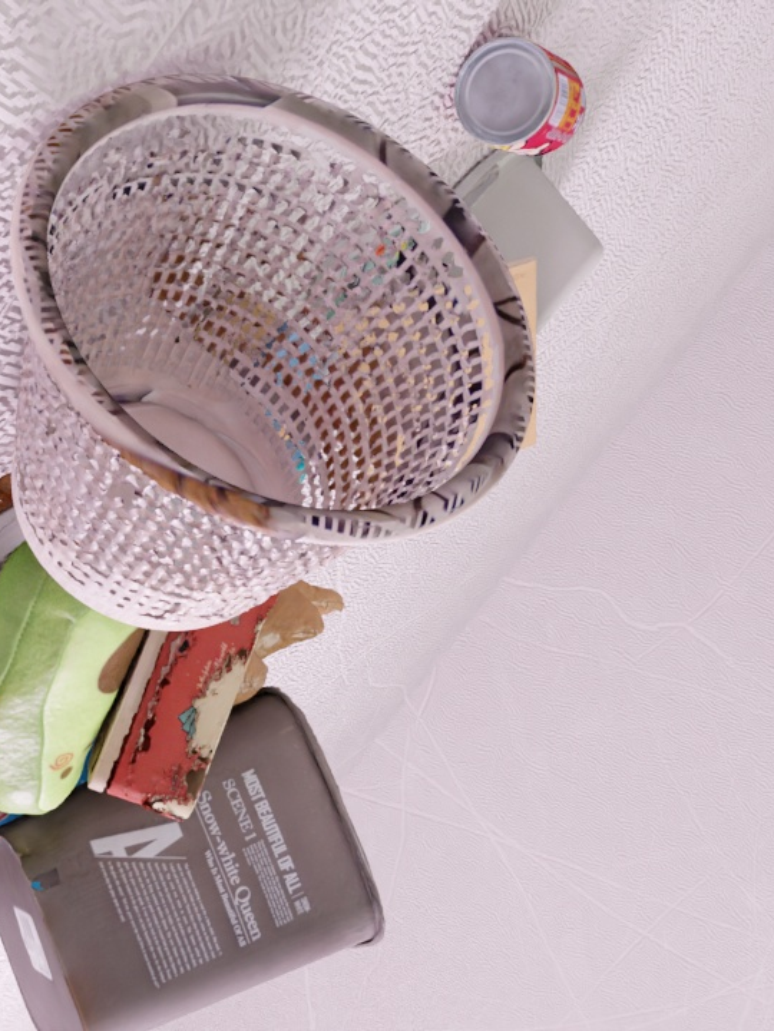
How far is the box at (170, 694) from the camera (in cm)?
81.4
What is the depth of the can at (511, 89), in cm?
84.8
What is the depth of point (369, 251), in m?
0.88
